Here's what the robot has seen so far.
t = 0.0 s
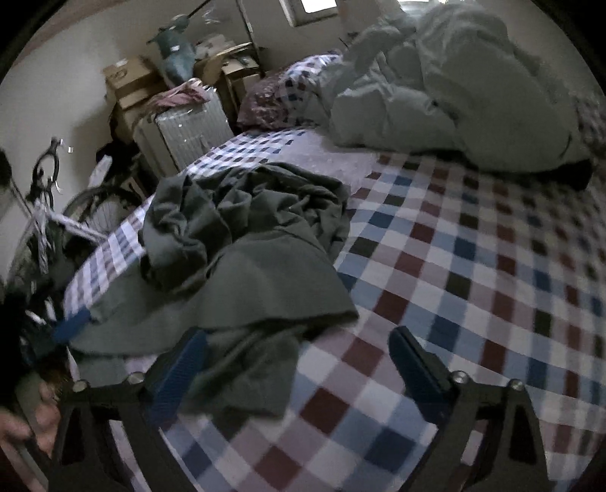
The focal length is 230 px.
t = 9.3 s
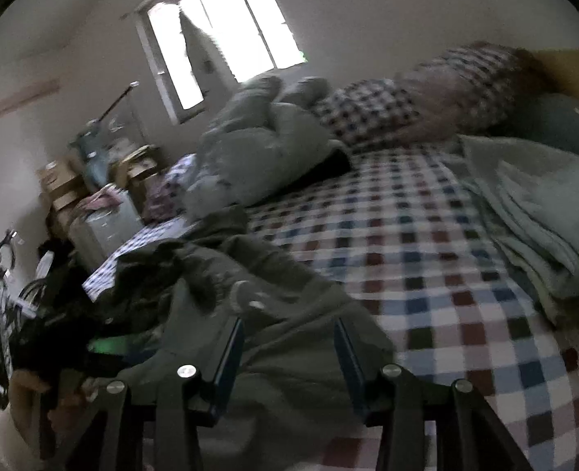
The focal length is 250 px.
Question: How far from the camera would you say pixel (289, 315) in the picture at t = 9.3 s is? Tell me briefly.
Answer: Roughly 23.3 cm.

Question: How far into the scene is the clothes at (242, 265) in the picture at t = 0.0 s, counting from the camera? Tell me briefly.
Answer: Depth: 20.8 cm.

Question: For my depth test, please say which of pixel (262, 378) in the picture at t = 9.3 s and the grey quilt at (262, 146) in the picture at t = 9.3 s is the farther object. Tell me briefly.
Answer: I'd go with the grey quilt at (262, 146) in the picture at t = 9.3 s.

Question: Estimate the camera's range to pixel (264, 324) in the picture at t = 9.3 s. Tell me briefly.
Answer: It's roughly 22.8 cm from the lens.

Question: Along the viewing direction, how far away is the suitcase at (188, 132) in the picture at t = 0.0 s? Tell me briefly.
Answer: 85.3 cm.

